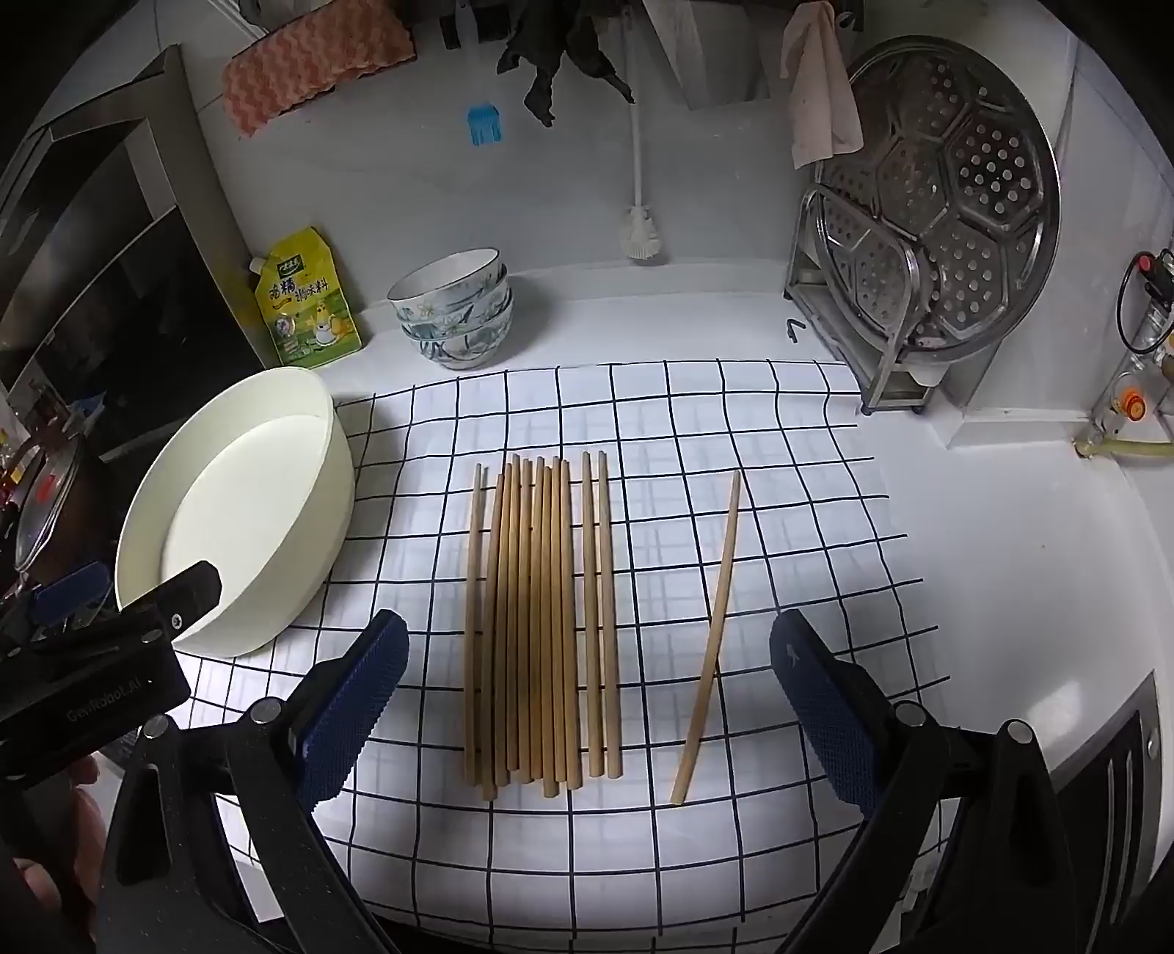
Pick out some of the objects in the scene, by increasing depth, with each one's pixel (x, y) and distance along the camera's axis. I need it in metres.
1. blue plastic brush: [338, 704]; 0.071 m
2. blue plastic brush: [836, 704]; 0.072 m
3. wooden chopstick: [699, 714]; 0.245 m
4. wooden chopstick: [593, 698]; 0.256 m
5. wooden chopstick: [611, 696]; 0.256 m
6. wooden chopstick: [485, 680]; 0.265 m
7. wooden chopstick: [569, 646]; 0.274 m
8. patterned ceramic bowl: [449, 284]; 0.347 m
9. patterned ceramic bowl: [463, 346]; 0.400 m
10. white cleaning brush: [640, 240]; 0.437 m
11. yellow seasoning pouch: [306, 313]; 0.451 m

